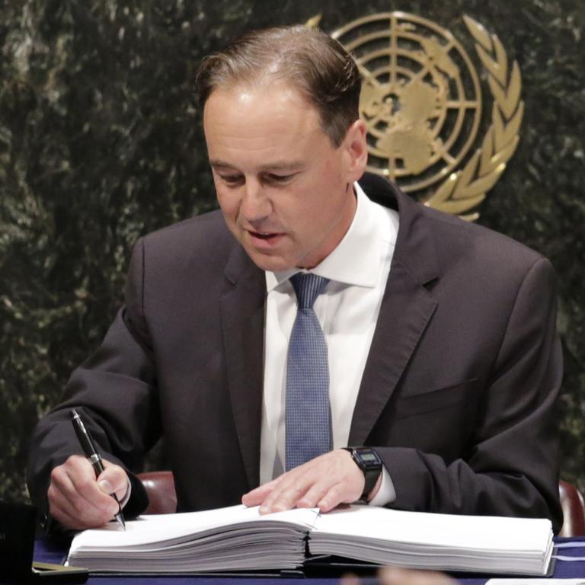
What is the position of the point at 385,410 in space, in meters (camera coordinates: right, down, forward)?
(0.21, 0.26, 5.62)

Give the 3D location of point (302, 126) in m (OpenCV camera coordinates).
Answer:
(0.02, -0.35, 5.32)

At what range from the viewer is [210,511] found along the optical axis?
4687mm

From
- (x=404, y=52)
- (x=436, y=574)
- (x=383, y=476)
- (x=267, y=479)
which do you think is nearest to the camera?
(x=436, y=574)

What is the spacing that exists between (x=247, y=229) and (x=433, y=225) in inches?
32.3

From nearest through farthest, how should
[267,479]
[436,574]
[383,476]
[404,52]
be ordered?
[436,574] < [383,476] < [267,479] < [404,52]

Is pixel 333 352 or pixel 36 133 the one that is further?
pixel 36 133

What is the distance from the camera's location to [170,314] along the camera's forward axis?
6055 mm

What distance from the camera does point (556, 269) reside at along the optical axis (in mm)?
8047

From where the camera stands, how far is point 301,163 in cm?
534

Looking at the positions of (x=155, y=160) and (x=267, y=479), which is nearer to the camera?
(x=267, y=479)

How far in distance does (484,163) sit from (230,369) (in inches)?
95.5

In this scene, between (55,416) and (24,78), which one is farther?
(24,78)

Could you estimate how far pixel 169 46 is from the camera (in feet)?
27.2

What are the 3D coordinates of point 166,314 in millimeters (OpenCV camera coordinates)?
(-305, 53, 6059)

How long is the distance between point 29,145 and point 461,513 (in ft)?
12.4

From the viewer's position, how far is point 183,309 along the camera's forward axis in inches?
239

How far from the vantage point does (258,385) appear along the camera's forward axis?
18.8 feet

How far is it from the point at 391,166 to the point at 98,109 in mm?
1051

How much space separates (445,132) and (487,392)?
253 centimetres

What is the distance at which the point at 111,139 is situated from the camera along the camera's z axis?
8383mm

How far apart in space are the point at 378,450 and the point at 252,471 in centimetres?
82

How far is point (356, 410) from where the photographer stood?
5551 mm
